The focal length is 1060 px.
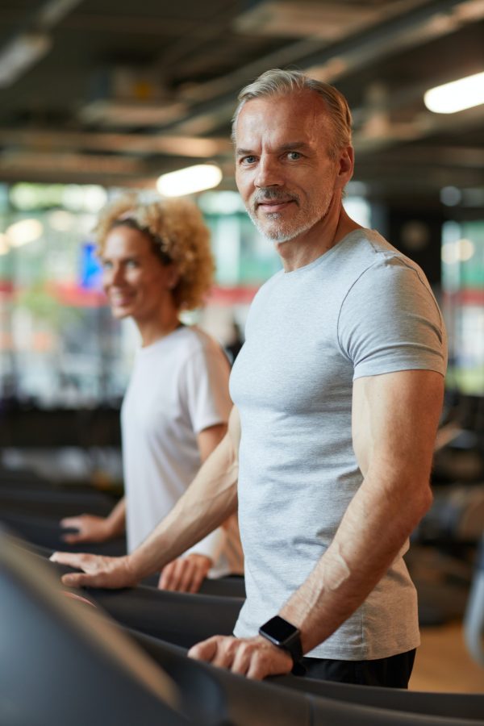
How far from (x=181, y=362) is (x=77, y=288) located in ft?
34.6

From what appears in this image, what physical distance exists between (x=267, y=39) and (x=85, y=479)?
510 cm

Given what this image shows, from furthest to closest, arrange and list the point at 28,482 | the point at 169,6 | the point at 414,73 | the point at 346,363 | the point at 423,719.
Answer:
1. the point at 414,73
2. the point at 169,6
3. the point at 28,482
4. the point at 346,363
5. the point at 423,719

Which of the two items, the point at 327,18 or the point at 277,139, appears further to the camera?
the point at 327,18

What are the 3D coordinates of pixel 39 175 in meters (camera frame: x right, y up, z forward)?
(-2.28, 2.12, 11.98)

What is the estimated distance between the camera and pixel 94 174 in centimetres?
1180

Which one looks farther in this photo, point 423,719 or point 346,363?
point 346,363

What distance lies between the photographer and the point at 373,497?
131cm

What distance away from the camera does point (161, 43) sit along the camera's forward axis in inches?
316

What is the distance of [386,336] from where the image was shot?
134 centimetres

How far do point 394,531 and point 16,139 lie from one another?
9.76 meters

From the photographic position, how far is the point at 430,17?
562 cm

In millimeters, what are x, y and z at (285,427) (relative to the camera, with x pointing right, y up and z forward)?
(60, -91, 1479)

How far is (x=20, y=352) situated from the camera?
12.5 metres

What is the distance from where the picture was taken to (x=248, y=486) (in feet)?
5.13

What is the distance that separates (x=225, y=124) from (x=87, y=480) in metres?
3.86

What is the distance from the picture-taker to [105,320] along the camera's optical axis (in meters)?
13.1

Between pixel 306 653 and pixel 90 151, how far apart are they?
10851 millimetres

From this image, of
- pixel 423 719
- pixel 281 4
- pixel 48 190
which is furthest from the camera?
pixel 48 190

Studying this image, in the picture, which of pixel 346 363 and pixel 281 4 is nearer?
pixel 346 363

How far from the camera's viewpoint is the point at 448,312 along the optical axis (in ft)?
47.0

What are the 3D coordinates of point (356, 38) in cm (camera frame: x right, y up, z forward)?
(72, 205, 671)

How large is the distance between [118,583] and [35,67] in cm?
768
